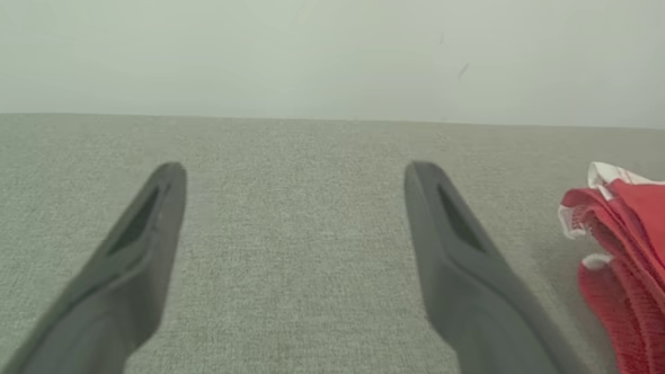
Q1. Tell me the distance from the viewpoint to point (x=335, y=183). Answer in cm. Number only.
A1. 37.3

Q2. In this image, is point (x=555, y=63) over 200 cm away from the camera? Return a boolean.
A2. false

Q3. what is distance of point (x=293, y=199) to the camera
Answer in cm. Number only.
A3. 34.9

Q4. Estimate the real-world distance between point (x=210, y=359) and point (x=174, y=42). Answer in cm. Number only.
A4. 43.2

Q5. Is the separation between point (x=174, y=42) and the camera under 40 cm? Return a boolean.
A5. false

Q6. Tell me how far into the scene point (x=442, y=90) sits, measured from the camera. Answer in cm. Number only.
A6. 66.0

